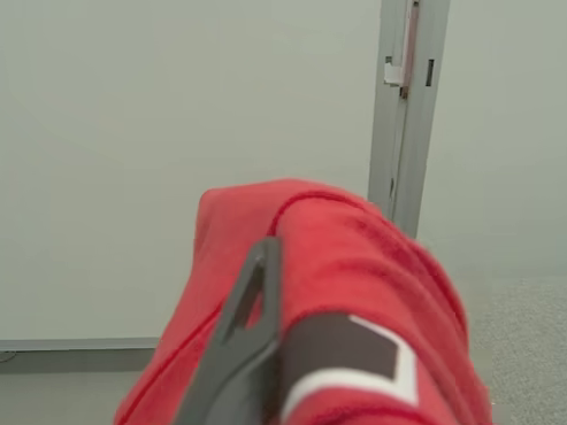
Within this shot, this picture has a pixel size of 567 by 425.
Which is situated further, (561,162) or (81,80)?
(561,162)

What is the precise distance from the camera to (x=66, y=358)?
0.92 meters

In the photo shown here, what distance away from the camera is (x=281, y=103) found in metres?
0.73

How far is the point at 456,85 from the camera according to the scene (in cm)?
73.2

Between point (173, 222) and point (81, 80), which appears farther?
point (173, 222)

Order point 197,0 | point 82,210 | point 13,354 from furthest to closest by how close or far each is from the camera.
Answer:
1. point 13,354
2. point 82,210
3. point 197,0

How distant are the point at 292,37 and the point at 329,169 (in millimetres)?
179

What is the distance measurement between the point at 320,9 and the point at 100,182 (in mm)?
363

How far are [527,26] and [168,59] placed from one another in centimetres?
45.0

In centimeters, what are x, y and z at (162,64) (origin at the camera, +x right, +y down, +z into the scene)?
(-15.1, -18.4, 70.0)

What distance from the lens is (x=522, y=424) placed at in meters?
0.35

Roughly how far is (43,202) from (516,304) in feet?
1.98

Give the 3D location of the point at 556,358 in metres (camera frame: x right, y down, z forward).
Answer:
(0.188, 0.102, 0.394)

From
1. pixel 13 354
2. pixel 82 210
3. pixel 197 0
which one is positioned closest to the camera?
pixel 197 0

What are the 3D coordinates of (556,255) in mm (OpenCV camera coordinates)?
(399, 64, 837)

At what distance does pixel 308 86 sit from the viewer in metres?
0.72

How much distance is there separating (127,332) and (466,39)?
2.062 ft

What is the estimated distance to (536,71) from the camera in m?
0.73

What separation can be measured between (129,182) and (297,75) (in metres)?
0.27

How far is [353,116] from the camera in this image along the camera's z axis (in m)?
0.74

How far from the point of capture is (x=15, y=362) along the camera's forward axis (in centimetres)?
91.2

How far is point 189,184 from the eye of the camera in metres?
0.76

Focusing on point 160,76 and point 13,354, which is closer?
point 160,76
